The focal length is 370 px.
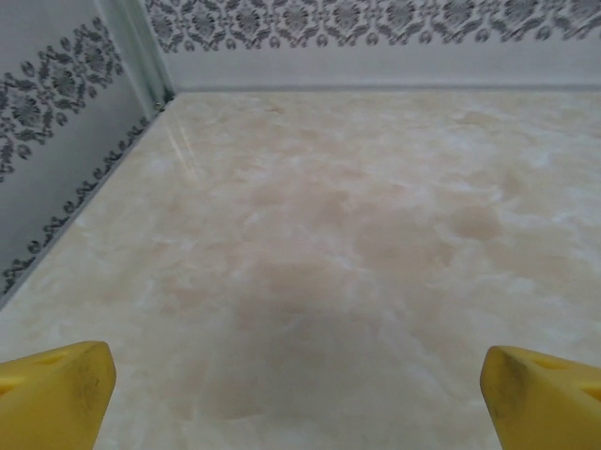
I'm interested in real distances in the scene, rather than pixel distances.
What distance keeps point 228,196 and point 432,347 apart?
212mm

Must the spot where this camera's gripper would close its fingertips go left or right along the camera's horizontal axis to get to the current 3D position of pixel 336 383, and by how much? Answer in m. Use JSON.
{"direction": "right", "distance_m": 0.024}

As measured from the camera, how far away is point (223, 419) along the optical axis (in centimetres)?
21.0

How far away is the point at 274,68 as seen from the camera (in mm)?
488

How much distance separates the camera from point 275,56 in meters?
0.477

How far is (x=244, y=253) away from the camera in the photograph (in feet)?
0.957

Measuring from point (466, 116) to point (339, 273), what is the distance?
0.233 metres

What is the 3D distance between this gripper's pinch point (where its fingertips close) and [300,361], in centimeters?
14.2

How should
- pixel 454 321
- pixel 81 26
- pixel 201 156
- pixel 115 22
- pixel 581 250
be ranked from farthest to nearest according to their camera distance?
pixel 115 22 > pixel 81 26 > pixel 201 156 > pixel 581 250 > pixel 454 321

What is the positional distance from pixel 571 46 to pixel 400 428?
0.434m

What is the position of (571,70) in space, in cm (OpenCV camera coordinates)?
(30.6, -17.4, 40.3)

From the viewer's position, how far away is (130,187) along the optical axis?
36.7 cm

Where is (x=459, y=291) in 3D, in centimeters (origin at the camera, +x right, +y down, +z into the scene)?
(11.0, 4.2, 24.5)

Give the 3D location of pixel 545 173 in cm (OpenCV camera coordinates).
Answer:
(21.1, -4.6, 30.8)

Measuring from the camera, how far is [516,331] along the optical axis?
222 mm

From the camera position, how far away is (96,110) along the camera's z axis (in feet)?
1.474

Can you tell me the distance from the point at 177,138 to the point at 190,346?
260 millimetres

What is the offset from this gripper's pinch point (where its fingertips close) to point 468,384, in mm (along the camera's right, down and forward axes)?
(97, 54, 112)

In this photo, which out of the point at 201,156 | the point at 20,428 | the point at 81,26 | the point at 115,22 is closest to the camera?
the point at 20,428

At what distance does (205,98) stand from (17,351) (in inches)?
13.57

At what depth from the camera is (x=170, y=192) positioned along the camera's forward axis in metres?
0.355

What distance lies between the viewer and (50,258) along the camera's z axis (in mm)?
315

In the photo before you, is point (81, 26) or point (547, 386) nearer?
point (547, 386)

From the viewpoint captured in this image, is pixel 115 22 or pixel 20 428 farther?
pixel 115 22

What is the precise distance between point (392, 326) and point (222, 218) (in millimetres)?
168

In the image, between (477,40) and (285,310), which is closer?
(285,310)

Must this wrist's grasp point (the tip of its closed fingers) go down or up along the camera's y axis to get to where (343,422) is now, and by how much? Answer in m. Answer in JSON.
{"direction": "down", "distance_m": 0.072}
